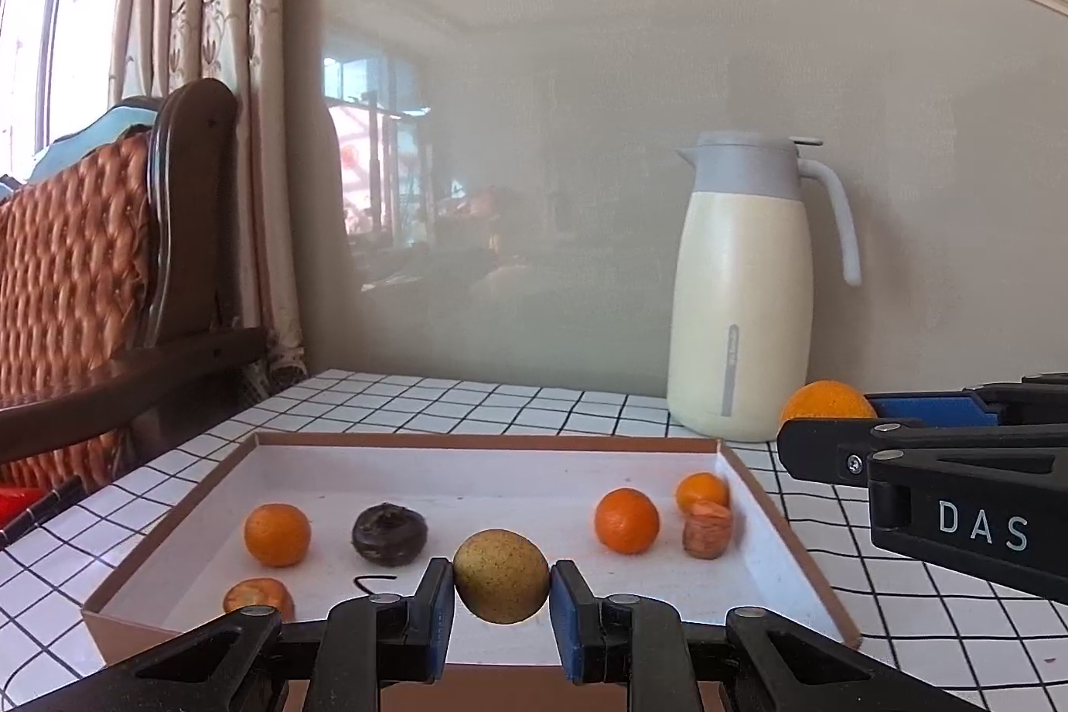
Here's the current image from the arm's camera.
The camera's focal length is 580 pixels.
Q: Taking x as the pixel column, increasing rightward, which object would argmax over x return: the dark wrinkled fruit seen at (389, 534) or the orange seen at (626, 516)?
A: the orange
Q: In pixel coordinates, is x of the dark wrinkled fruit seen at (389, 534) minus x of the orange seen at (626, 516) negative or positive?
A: negative
